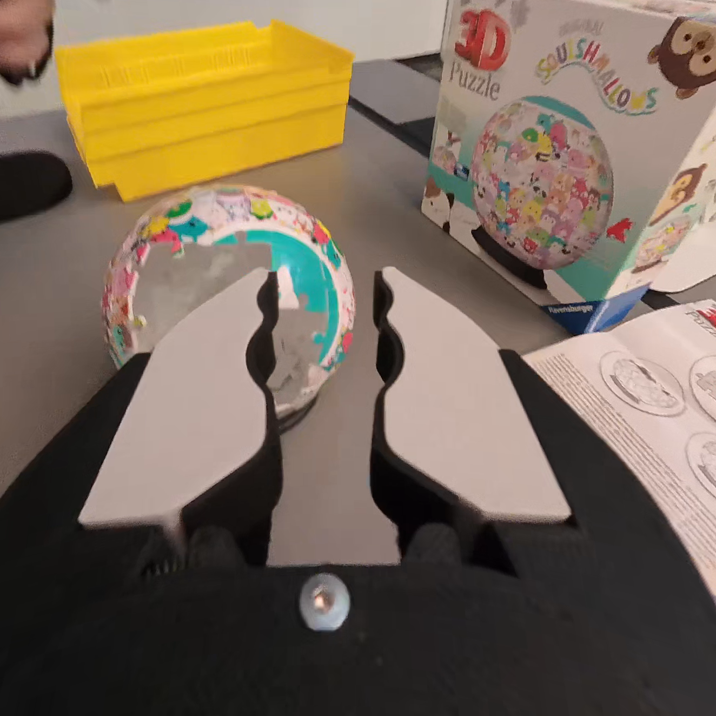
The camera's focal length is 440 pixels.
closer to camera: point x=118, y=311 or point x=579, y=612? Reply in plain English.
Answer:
Point x=579, y=612 is nearer.
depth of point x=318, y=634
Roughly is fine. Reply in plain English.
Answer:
0.05 meters, roughly.
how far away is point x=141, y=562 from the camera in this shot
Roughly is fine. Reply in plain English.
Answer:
0.06 meters.
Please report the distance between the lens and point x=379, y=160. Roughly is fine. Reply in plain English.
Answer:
Close to 0.49 meters.
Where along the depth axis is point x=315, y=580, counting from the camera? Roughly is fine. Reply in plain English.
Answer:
Close to 0.06 meters.
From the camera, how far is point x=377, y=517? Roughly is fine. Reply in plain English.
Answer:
0.24 meters.
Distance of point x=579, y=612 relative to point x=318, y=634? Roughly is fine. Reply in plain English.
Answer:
It's about 0.03 meters.
